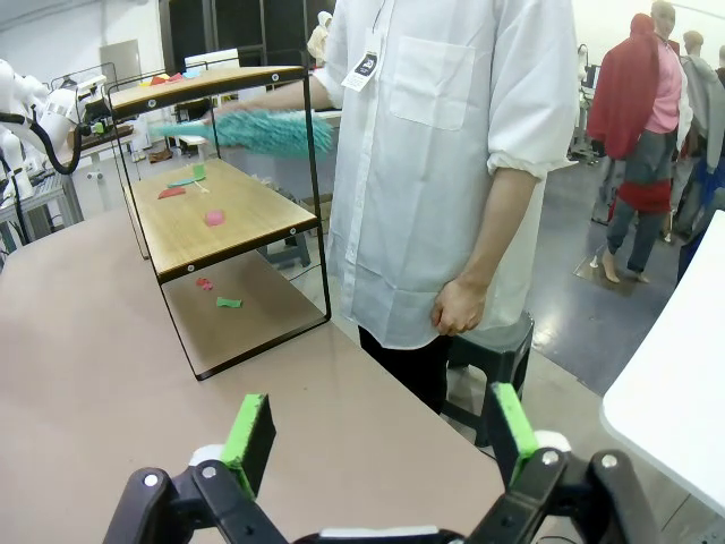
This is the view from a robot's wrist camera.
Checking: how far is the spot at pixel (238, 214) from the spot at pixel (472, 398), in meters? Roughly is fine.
Approximately 1.1 m

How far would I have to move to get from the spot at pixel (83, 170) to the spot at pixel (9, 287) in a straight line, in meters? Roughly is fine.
Approximately 4.3 m

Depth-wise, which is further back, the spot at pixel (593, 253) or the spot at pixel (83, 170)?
The spot at pixel (83, 170)

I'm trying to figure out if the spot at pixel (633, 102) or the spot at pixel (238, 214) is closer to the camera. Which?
The spot at pixel (238, 214)

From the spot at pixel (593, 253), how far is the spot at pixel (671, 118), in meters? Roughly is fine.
Approximately 1.0 m

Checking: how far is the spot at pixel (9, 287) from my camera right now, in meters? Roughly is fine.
Approximately 0.7 m

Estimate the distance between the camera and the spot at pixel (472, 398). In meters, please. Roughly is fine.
Approximately 1.4 m

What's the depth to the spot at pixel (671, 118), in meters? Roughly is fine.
Approximately 1.5 m

